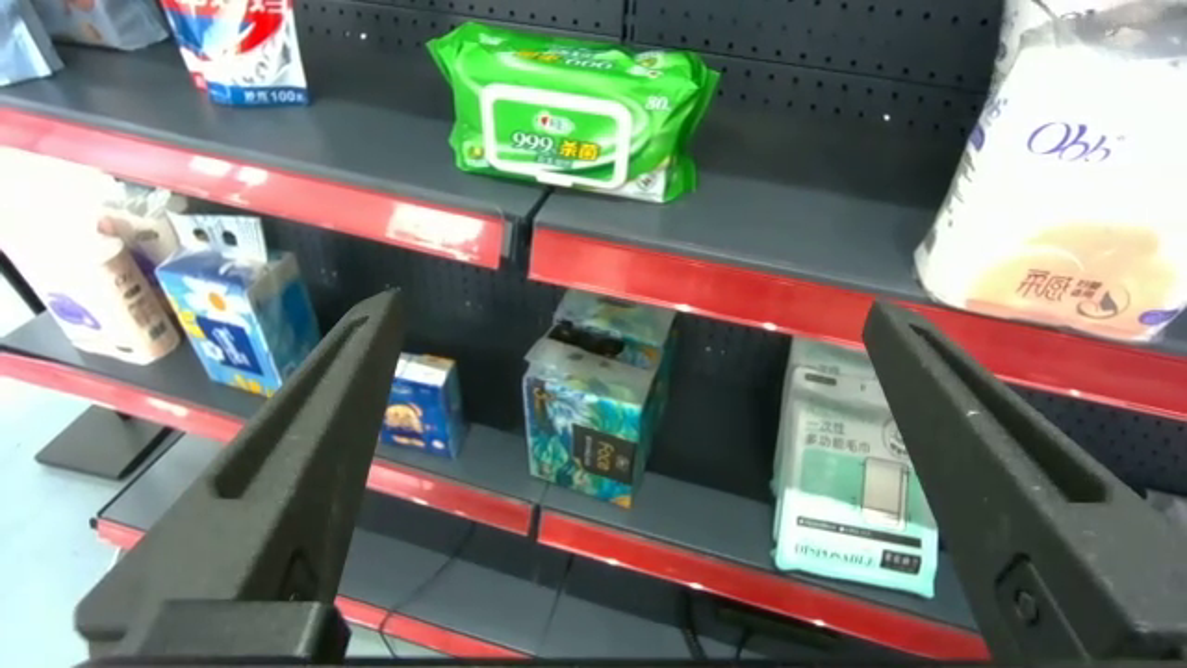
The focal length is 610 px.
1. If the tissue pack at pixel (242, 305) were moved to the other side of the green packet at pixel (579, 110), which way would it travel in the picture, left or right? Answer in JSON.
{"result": "right"}
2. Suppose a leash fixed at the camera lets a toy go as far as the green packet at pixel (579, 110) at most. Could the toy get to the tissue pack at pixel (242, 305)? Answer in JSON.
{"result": "no"}
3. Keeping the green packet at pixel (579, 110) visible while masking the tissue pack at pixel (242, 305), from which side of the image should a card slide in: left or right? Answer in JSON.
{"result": "left"}
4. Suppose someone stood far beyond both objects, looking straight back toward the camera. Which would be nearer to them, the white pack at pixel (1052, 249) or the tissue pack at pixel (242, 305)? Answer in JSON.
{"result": "the tissue pack"}
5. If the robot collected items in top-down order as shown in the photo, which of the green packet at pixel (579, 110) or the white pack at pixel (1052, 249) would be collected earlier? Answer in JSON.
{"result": "the green packet"}
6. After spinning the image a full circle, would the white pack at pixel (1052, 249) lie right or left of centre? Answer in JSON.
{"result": "right"}
